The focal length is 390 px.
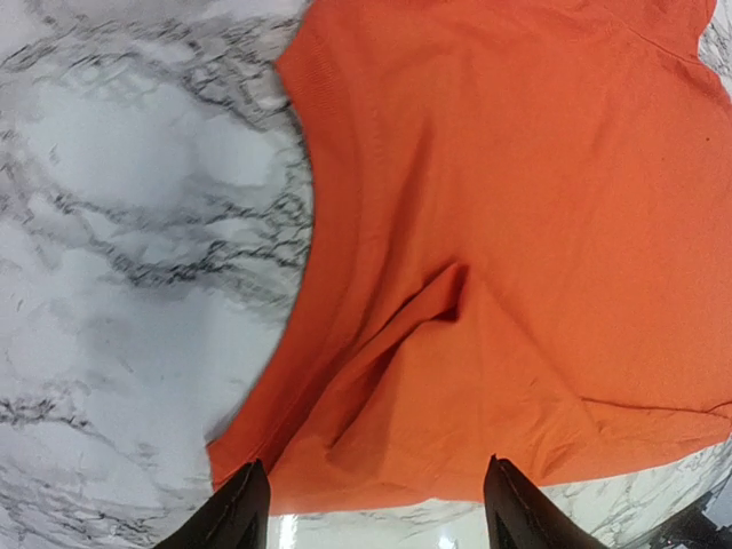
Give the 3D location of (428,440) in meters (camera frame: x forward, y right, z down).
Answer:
(0.169, 0.026, 0.074)

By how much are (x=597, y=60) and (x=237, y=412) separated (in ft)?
0.839

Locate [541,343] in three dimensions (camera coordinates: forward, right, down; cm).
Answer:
(19.4, 9.1, 3.3)

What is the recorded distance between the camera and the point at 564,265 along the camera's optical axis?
7.30 inches

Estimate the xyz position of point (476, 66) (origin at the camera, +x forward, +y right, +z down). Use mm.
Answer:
(145, 44, -93)

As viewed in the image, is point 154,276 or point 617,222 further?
point 617,222

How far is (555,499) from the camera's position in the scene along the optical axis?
0.817 feet

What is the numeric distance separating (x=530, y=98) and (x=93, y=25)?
19.4 cm

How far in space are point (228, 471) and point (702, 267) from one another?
36.1 cm

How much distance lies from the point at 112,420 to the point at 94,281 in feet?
0.217

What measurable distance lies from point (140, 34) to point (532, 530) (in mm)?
194

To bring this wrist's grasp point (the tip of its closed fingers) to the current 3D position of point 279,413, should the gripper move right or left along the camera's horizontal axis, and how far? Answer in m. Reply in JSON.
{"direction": "left", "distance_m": 0.043}

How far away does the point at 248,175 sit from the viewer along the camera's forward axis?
5.38 inches

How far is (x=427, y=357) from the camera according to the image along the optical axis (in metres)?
0.164

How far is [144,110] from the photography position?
4.66 inches

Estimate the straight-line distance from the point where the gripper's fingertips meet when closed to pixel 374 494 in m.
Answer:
0.094

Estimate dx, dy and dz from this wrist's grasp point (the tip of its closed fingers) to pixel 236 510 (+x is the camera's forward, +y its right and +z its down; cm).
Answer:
(-2.3, -3.1, -0.3)

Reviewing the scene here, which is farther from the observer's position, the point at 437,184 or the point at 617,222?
the point at 617,222

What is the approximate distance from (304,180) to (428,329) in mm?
79

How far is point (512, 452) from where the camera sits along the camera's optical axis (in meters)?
0.199

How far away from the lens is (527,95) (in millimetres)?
156

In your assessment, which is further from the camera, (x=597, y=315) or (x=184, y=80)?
(x=597, y=315)

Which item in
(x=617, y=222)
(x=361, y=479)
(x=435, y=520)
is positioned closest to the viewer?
(x=361, y=479)

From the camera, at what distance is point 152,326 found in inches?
5.50

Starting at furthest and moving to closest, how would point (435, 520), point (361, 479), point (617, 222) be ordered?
point (435, 520)
point (617, 222)
point (361, 479)

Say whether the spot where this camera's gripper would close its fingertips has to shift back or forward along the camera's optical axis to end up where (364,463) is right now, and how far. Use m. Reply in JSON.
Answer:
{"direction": "forward", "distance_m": 0.069}

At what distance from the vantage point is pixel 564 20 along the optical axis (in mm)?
149
